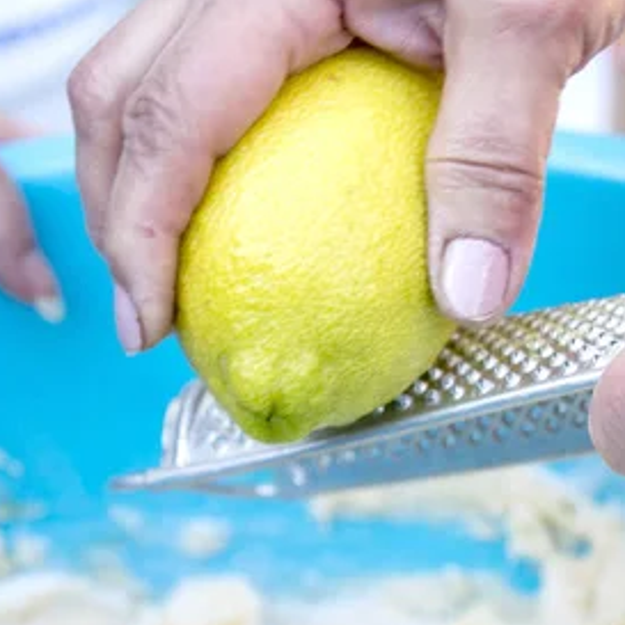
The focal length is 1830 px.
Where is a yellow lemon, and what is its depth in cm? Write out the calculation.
Position in the image: (319, 250)
Edges: (269, 438), (369, 49)
Apparent size = sqrt((369 - 269)^2 + (438 - 49)^2) = 402 px
Real size ≈ 8.5 cm
Distance = focal length * real size / apparent size = 1830 * 8.5 / 402 = 38.7 cm
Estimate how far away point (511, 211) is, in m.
0.385
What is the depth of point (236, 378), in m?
0.381
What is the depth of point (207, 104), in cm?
38.9
